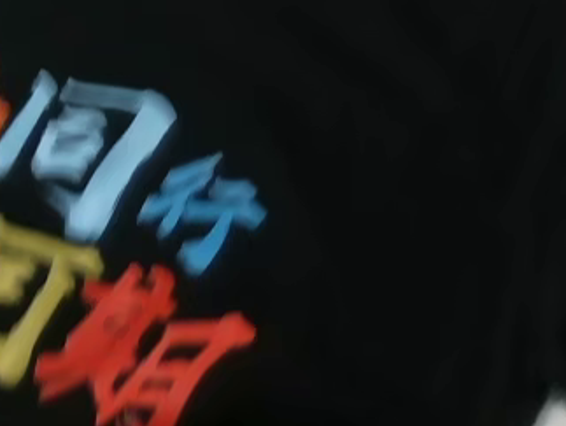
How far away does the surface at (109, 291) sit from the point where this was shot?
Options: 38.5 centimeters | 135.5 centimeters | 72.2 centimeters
38.5 centimeters
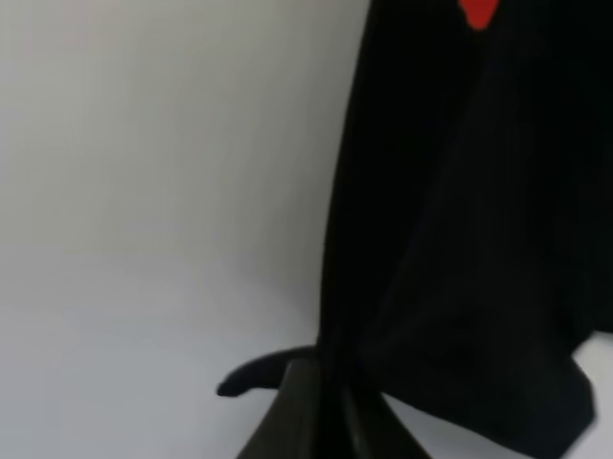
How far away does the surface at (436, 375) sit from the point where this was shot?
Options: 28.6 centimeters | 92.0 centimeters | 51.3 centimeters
28.6 centimeters
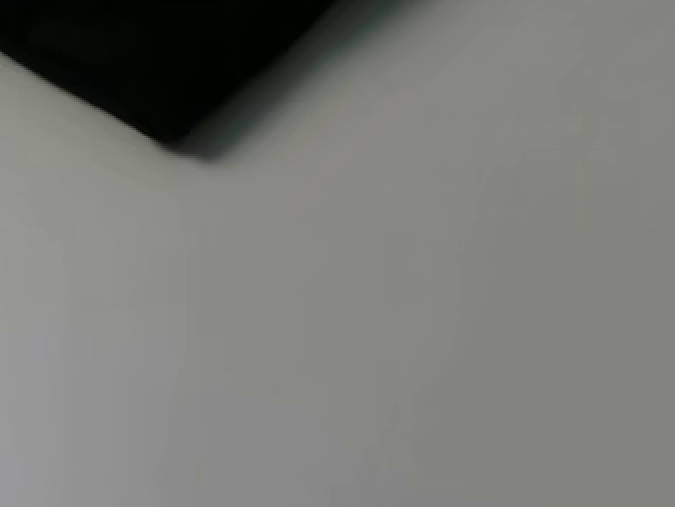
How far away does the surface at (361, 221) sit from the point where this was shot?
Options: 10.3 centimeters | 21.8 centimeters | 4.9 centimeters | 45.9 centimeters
45.9 centimeters
